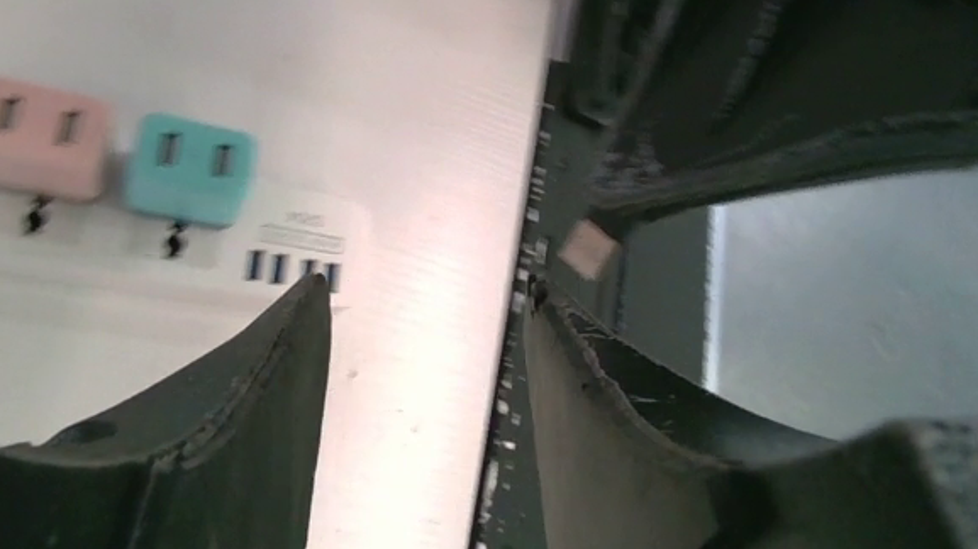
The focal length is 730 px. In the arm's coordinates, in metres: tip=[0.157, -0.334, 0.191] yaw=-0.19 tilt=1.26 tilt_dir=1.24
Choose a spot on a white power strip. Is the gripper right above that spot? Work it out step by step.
White power strip: pixel (99, 246)
Where the gripper would land: (261, 382)
Offset right in the image ≈ -0.069 m
Offset up in the image ≈ 0.044 m
Image right, in the arm's axes = (cos(yaw), sin(yaw)) = (cos(-0.19), sin(-0.19)) = (0.982, -0.189)
Image up, in the arm's axes = (-sin(yaw), cos(yaw)) = (0.189, 0.982)
Move = offset right * image right + offset up * image up = -0.069 * (0.982, -0.189) + 0.044 * (0.189, 0.982) = (-0.059, 0.056) m
Goal = tip + move = (0.157, -0.334) + (-0.059, 0.056) = (0.098, -0.278) m
Length of the move = sqrt((-0.059)^2 + 0.056^2) = 0.081 m
Lined up (within 0.02 m)? 0.081 >= 0.02, so no
